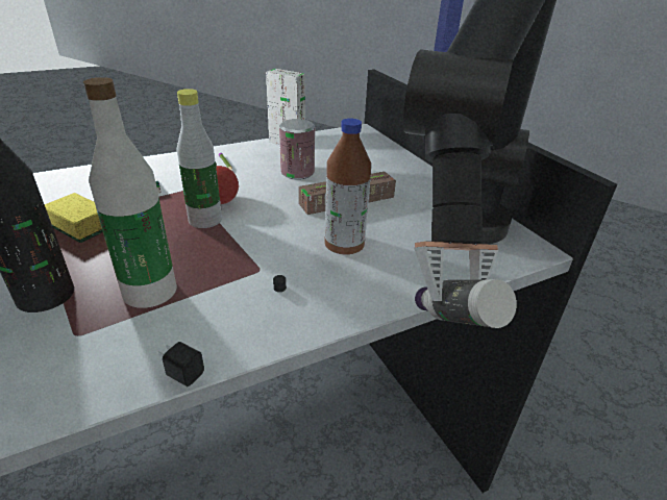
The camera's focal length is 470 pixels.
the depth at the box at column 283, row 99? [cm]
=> I'd say 108.6 cm.
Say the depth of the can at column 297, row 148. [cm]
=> I'd estimate 96.1 cm.
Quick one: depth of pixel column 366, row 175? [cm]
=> Pixel column 366, row 175 sits about 71.3 cm away.
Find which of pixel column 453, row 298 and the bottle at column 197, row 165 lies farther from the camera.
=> The bottle at column 197, row 165 is deeper.
